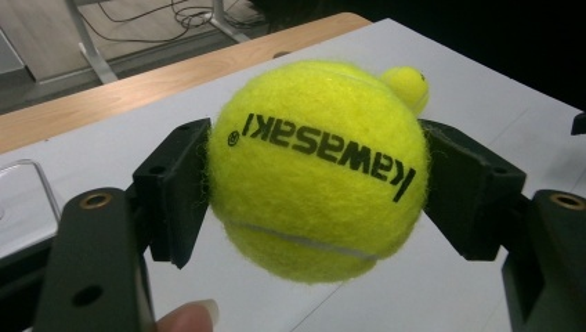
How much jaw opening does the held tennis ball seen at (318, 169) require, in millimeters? about 66 millimeters
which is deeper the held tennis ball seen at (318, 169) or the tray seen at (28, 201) the tray
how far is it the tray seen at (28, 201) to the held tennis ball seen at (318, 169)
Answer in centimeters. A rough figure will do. about 30 centimeters
